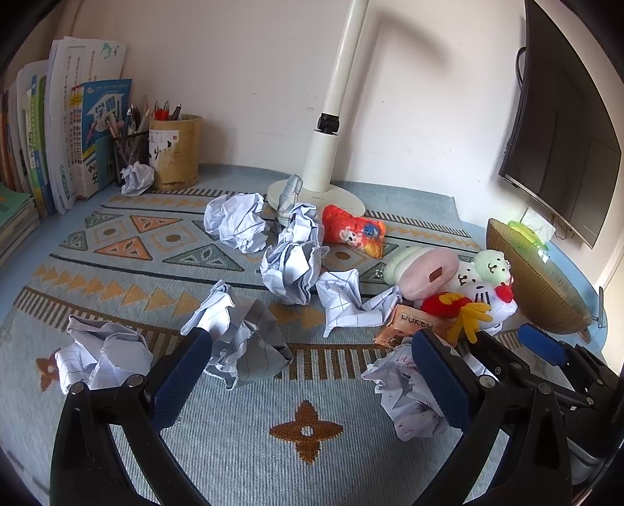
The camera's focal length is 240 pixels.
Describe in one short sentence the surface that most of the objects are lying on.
They are lying on a grey-blue patterned cloth or mat with rows of triangles and diamonds.
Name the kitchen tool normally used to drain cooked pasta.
A colander
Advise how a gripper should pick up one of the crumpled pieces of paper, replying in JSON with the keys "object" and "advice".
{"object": "crumpled paper", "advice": "Close the fingers gently around the middle of it, since it is light and squashes easily."}
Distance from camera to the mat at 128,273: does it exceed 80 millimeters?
yes
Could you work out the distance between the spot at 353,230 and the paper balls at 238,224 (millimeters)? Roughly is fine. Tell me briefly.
136 millimeters
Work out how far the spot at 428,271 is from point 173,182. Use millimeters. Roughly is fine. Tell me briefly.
Around 379 millimeters, point to point.
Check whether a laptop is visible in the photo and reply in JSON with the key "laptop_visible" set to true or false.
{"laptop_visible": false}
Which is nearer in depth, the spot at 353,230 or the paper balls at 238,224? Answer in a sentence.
The paper balls are closer.
